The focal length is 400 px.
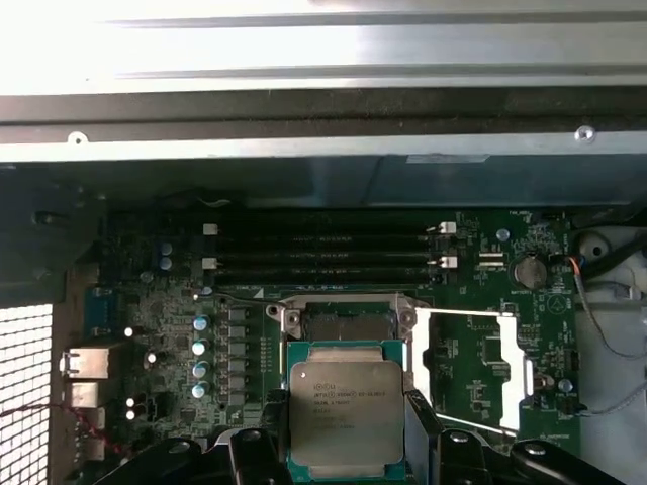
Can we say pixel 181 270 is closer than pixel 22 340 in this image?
No

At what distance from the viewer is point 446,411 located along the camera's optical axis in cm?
25.1

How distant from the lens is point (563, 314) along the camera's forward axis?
0.254m

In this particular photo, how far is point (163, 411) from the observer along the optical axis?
25.2 cm

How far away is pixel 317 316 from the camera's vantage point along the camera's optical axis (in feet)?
0.835

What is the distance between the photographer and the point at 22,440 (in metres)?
0.201

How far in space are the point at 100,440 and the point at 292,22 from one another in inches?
12.01

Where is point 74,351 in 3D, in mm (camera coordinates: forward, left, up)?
(228, 144, -60)

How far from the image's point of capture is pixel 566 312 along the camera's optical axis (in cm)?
25.4

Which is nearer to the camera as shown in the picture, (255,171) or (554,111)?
(554,111)

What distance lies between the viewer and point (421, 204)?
0.833 ft

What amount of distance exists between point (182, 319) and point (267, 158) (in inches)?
7.06

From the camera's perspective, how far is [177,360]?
25.6 centimetres

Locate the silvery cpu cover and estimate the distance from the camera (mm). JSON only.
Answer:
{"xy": [475, 369], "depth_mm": 253}

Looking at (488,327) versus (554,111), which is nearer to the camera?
(554,111)

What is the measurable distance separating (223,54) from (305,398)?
0.814 feet

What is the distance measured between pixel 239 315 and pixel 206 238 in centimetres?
5.2

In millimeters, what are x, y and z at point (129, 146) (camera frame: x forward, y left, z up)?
(111, 54, 28)
